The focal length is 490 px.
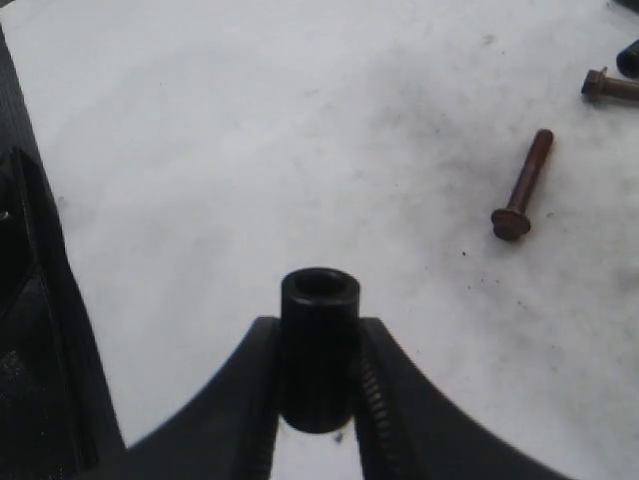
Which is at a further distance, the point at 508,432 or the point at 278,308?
the point at 278,308

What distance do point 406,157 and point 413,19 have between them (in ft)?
0.430

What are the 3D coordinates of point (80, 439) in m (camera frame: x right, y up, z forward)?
(-0.129, -0.120, 0.268)

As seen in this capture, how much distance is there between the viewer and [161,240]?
33.0 cm

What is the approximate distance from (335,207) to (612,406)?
174 millimetres

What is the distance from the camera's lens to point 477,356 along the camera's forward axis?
241mm

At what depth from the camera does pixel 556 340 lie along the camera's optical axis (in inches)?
9.27

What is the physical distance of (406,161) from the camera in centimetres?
31.2

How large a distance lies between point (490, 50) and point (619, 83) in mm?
87

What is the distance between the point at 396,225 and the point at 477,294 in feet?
0.200

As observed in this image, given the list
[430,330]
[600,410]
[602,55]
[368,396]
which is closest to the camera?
[368,396]

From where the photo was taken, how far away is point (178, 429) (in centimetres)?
7.1

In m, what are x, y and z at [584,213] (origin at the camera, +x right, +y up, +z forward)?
(0.142, 0.003, 0.264)

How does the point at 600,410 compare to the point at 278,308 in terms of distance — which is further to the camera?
the point at 278,308

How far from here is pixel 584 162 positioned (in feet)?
0.917

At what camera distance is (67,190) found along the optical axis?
1.247 ft

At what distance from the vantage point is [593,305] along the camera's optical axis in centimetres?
23.9
